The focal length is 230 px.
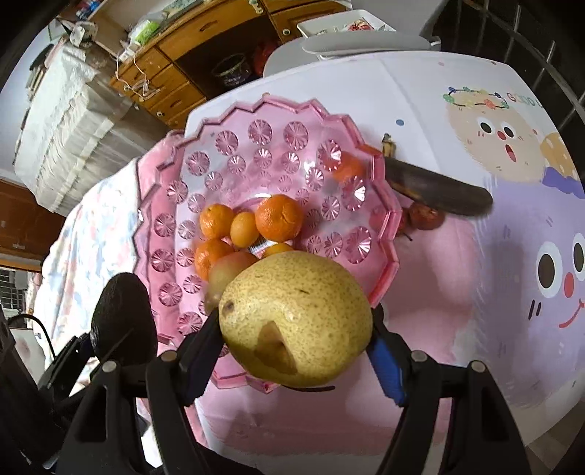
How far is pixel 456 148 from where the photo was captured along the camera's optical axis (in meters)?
0.184

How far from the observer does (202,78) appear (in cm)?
88.4

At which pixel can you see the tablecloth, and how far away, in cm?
(456,273), 17.4 cm

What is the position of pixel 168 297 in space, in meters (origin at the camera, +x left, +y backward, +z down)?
(0.139, -0.217, 0.050)

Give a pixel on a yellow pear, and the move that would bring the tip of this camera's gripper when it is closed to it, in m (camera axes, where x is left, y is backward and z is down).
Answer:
(295, 318), offset (0.000, 0.046, -0.011)

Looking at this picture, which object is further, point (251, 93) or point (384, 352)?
point (251, 93)

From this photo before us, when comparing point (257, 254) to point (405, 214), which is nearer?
point (405, 214)

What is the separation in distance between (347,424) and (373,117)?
1.141 ft

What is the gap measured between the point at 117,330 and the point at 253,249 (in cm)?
15.5

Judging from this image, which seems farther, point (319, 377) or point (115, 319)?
point (115, 319)

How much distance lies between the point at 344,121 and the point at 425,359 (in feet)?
0.555

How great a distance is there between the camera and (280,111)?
0.186 m

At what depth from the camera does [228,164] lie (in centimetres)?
23.7

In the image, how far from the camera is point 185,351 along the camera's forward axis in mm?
79

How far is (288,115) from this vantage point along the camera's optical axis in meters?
0.185

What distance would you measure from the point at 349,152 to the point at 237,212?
13.8cm

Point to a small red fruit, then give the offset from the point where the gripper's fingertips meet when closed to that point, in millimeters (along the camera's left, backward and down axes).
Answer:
[425,215], offset (-112, -39, -68)

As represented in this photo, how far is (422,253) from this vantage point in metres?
0.187

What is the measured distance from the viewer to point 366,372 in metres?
0.188

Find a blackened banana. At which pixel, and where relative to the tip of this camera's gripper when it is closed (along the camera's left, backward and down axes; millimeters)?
[439,193], offset (-117, -22, -85)

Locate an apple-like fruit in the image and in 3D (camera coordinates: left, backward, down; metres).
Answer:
[227, 270], at (0.052, -0.170, 0.015)

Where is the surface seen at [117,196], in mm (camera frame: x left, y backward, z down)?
(571, -544, -180)
